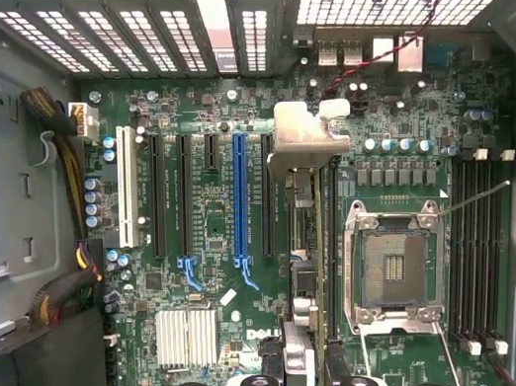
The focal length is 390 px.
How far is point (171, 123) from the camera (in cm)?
28.5
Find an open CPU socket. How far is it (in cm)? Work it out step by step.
Pixel: (394, 256)
Edges: (393, 212), (393, 330)
Apparent span = 330 - 212 = 118 px
Physical span ~ 8.8 cm
Depth = focal length * physical span / apparent span = 390 * 8.8 / 118 = 29.1 cm
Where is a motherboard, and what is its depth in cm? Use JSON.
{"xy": [211, 281], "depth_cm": 29.3}
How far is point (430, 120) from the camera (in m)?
0.29
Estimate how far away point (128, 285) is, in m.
0.29
